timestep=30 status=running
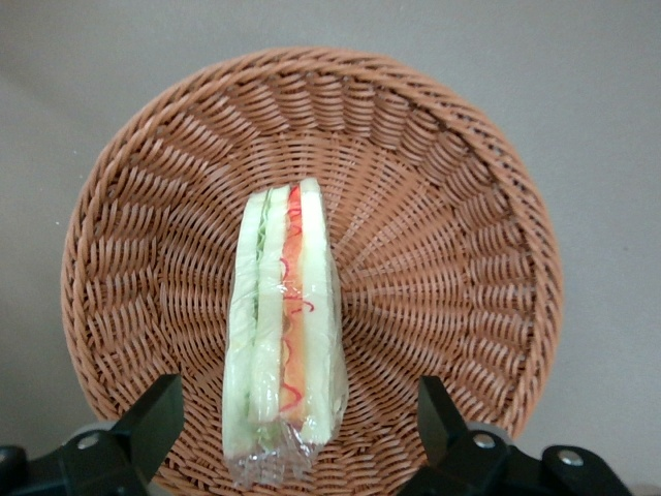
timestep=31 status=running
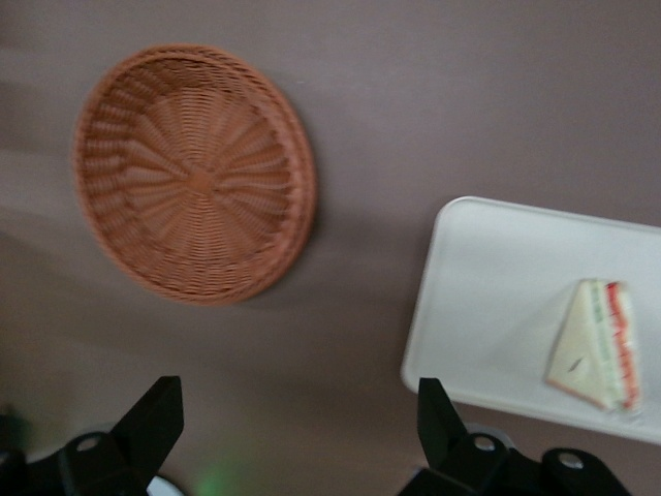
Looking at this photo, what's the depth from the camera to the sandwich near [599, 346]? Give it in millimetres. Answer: 487mm.
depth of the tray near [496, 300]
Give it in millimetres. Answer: 493mm.
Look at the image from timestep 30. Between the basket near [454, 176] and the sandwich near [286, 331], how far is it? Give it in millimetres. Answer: 143mm.
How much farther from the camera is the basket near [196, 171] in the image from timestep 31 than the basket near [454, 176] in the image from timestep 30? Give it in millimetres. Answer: 246mm.
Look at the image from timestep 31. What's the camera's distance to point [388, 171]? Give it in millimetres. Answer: 473mm.
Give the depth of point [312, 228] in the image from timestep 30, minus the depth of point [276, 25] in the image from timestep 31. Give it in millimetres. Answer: -246mm.
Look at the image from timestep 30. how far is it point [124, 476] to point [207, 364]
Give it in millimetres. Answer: 205mm.
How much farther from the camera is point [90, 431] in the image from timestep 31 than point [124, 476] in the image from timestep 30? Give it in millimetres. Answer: 558mm.
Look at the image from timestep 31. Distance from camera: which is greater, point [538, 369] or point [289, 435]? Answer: Point [289, 435].
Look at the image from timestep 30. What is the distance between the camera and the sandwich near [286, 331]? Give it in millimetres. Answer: 178mm.
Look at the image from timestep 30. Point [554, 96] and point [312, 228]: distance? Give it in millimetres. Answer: 198mm.
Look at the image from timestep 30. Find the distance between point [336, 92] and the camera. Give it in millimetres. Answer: 233mm.
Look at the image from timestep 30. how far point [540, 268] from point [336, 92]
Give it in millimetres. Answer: 153mm.
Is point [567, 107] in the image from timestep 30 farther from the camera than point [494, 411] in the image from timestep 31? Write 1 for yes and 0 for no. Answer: 0
